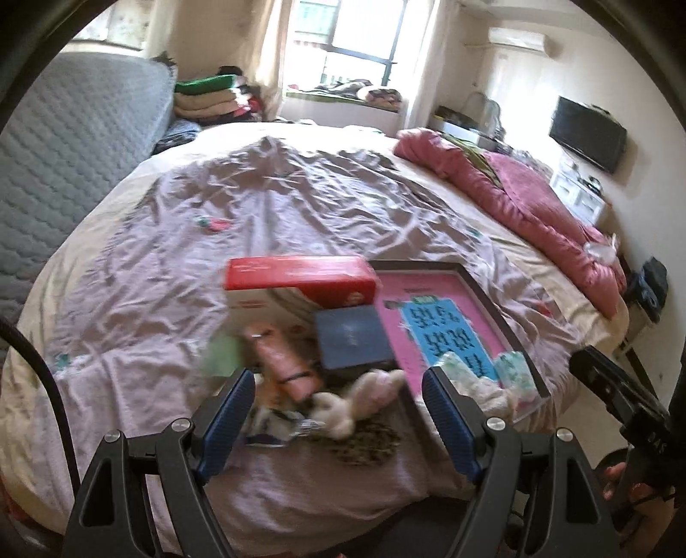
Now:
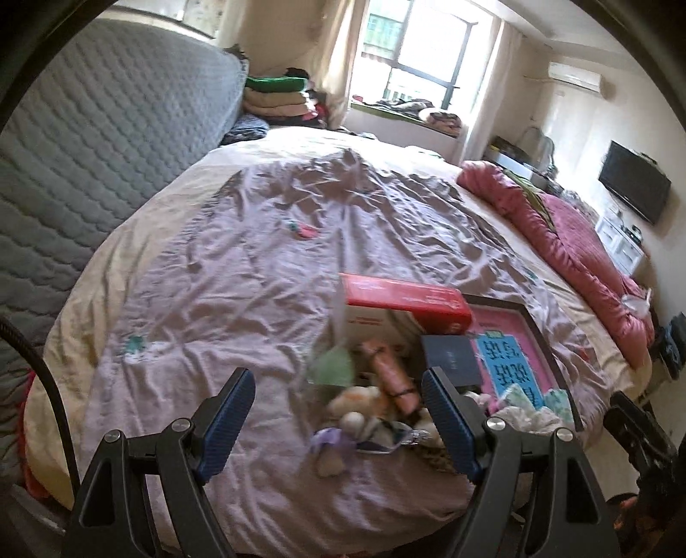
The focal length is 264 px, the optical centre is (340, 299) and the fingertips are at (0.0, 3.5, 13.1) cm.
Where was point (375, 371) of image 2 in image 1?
[259, 356]
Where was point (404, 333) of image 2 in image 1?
[296, 312]
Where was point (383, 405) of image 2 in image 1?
[273, 393]
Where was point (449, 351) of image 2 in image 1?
[347, 325]
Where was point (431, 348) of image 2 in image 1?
[326, 324]
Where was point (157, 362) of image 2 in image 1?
[80, 374]
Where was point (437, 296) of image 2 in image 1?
[334, 266]
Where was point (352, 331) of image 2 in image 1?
[238, 317]
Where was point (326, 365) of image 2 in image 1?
[212, 356]
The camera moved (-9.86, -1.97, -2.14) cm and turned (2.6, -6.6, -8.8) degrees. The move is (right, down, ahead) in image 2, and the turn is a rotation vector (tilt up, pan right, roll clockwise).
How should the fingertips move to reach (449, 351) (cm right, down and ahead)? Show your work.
In image 1: (347, 325)
Lens distortion: too large to triangulate
Estimated depth ≈ 30.2 cm
Right of the camera ≈ 13.4 cm
Down from the camera ≈ 6.3 cm
Offset = (right, down, depth) − fingertips = (13.4, 6.3, 30.2) − (0.0, 3.5, 13.1) = (13.4, 2.8, 17.1) cm
Between the fingers? no
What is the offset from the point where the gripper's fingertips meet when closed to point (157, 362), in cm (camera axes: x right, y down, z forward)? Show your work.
In image 1: (80, 374)
Lens distortion: too large to triangulate
Estimated depth ≈ 25.1 cm
Right of the camera ≈ -21.6 cm
Down from the camera ≈ 7.3 cm
Offset = (right, down, depth) − fingertips = (-21.6, 7.3, 25.1) − (0.0, 3.5, 13.1) = (-21.6, 3.8, 12.0) cm
Between the fingers? no
